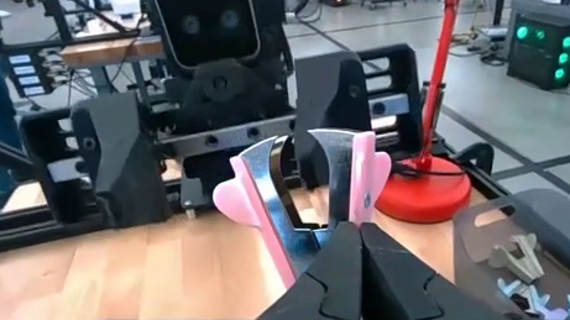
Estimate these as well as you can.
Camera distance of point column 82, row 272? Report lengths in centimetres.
52.7 centimetres from the camera.
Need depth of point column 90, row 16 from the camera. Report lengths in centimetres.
About 210.9 centimetres.
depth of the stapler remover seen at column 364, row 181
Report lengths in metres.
That's 0.126 metres.
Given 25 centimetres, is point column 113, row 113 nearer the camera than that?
Yes.
